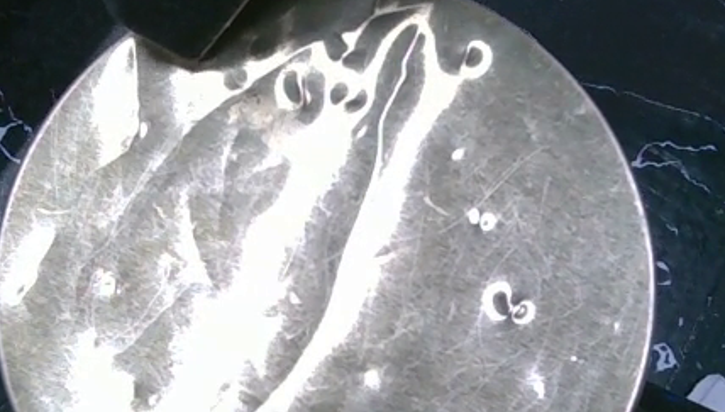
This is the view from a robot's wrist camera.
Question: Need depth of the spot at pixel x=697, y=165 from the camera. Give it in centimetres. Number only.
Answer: 16.7

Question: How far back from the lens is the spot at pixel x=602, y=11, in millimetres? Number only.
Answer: 177

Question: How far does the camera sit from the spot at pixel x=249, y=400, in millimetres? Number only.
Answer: 82

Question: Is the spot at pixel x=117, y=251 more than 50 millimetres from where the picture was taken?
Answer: yes

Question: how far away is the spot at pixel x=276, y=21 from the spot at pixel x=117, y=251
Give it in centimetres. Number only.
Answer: 3.6

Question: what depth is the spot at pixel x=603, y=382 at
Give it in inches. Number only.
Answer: 3.3

